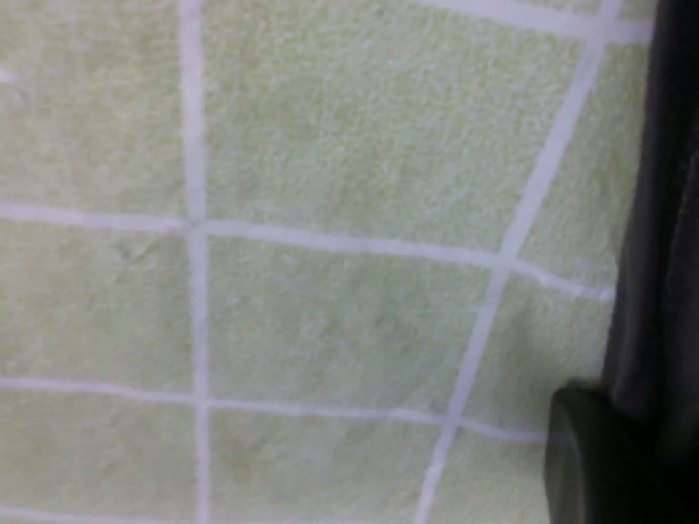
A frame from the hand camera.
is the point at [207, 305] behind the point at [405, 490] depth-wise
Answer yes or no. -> No.
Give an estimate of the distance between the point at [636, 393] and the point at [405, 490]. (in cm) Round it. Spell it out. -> Six centimetres.
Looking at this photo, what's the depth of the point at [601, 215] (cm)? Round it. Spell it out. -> Ten centimetres.
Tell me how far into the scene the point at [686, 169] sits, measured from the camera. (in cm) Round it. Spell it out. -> Nine centimetres.
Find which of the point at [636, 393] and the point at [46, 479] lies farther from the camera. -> The point at [46, 479].
